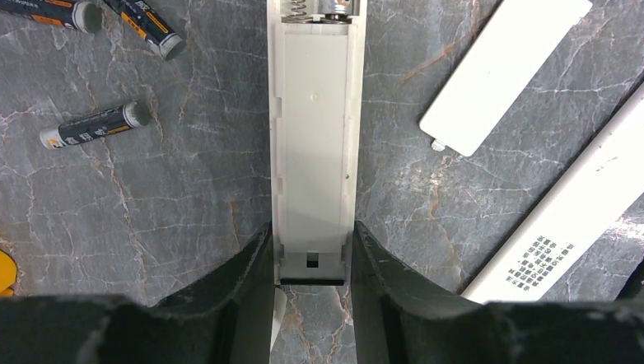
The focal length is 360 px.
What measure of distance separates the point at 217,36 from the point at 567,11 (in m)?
0.118

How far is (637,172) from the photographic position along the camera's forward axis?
13.2cm

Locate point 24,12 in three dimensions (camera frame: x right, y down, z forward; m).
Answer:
(-0.102, -0.058, 0.120)

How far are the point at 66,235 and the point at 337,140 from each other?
13.8cm

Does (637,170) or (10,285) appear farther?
(10,285)

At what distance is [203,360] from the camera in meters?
0.053

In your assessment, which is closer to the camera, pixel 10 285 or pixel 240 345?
pixel 240 345

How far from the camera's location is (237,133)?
0.459 ft

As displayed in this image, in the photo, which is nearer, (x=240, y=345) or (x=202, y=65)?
(x=240, y=345)

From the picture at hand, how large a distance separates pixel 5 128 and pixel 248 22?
113 millimetres

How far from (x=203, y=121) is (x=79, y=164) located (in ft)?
0.195

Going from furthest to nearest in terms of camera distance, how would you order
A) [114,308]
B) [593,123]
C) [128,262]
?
[128,262] > [593,123] > [114,308]

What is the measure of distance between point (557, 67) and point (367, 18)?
0.068 m

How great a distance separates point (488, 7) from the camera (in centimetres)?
11.9

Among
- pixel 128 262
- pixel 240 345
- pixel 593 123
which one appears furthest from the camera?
pixel 128 262

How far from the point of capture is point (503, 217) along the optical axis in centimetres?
14.6

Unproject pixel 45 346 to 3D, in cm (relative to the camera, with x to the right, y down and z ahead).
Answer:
(-2.4, 1.4, 3.1)

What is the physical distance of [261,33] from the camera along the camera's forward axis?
12.6cm

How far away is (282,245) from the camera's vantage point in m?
0.128

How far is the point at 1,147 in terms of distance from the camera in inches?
5.83

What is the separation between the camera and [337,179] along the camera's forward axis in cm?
11.8

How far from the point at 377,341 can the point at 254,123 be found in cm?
9.1

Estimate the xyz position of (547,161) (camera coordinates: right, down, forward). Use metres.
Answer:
(0.086, -0.008, 0.136)
